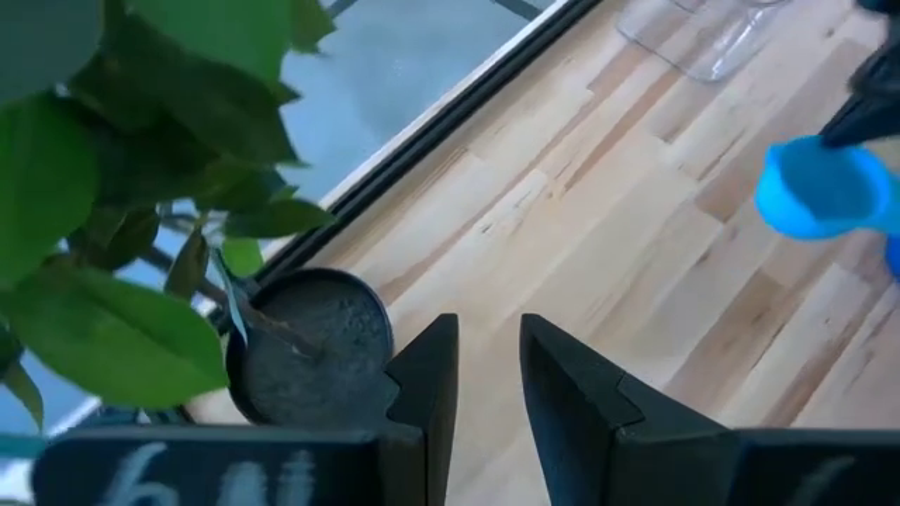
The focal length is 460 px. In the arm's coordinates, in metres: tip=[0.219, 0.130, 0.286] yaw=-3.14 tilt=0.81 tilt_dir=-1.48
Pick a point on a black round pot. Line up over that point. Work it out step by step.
Black round pot: at (329, 392)
Where the gripper would land: (502, 438)
Gap right in the picture ≈ -0.119 m
Gap up in the picture ≈ 0.024 m
Picture right, in the arm's axes = (cos(yaw), sin(yaw)) = (cos(-3.14), sin(-3.14)) = (-1.000, -0.002)
Picture up, in the arm's axes = (-sin(yaw), cos(yaw)) = (0.002, -1.000)
Move = gap right × picture right + gap up × picture up = -0.119 × (-1.000, -0.002) + 0.024 × (0.002, -1.000) = (0.119, -0.024) m
New position = tip + move = (0.219, 0.130) + (0.119, -0.024) = (0.338, 0.106) m
Distance to move = √(0.119² + (-0.024)²) = 0.121 m
Lined up before the move (within 0.02 m)? 0.121 ≥ 0.02, so no
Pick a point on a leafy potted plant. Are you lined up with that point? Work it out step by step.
Leafy potted plant: at (145, 145)
Where the gripper would land: (502, 438)
Gap right in the picture ≈ -0.071 m
Gap up in the picture ≈ 0.031 m
Picture right, in the arm's axes = (cos(yaw), sin(yaw)) = (cos(-3.14), sin(-3.14)) = (-1.000, -0.002)
Picture up, in the arm's axes = (-sin(yaw), cos(yaw)) = (0.002, -1.000)
Move = gap right × picture right + gap up × picture up = -0.071 × (-1.000, -0.002) + 0.031 × (0.002, -1.000) = (0.071, -0.031) m
New position = tip + move = (0.219, 0.130) + (0.071, -0.031) = (0.290, 0.099) m
Distance to move = √(0.071² + (-0.031)²) = 0.077 m
Lined up (within 0.02 m)? 0.077 ≥ 0.02, so no
